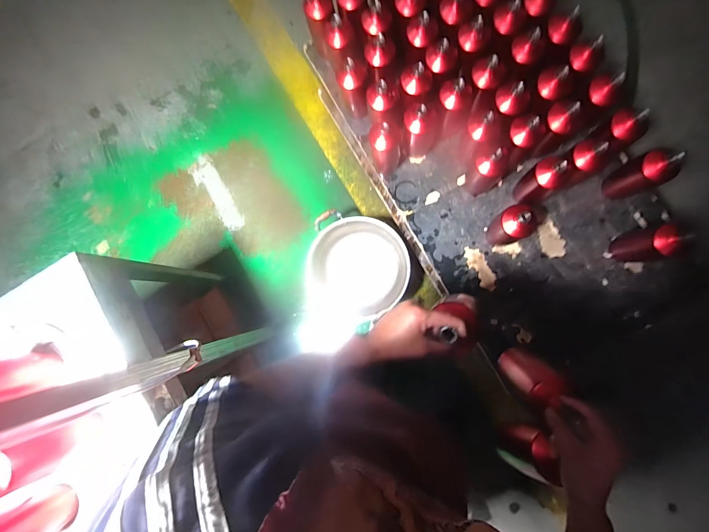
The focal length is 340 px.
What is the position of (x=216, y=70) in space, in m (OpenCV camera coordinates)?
(-0.591, -0.837, 1.467)

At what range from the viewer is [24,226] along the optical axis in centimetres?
150.0

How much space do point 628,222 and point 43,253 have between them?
2178 millimetres

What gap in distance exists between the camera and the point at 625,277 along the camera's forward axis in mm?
929

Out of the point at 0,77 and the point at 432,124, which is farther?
the point at 0,77

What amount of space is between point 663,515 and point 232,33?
2.364 meters

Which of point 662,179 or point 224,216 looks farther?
point 224,216

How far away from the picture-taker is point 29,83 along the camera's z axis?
152.5 centimetres

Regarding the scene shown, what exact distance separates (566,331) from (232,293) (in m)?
1.202

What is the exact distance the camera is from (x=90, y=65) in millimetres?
1522

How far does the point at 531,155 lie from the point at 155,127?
4.864 ft

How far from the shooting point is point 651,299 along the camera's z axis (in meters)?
0.901

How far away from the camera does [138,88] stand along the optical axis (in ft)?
4.958

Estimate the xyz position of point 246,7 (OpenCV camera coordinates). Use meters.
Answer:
(-0.471, -1.131, 1.499)

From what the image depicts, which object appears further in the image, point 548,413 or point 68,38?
point 68,38

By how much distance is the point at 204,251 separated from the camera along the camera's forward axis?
141.5 centimetres

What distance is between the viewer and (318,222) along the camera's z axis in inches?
44.50

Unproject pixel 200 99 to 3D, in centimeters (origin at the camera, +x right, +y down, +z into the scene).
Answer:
(-66.1, -71.8, 147.5)

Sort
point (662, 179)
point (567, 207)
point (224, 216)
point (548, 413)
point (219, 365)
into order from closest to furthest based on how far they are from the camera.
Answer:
point (548, 413) < point (662, 179) < point (567, 207) < point (219, 365) < point (224, 216)

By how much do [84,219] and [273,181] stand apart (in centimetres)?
86.5

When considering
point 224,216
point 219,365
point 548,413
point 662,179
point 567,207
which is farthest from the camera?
point 224,216

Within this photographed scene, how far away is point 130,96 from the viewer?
1.514 m

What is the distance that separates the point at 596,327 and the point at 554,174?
1.634 feet
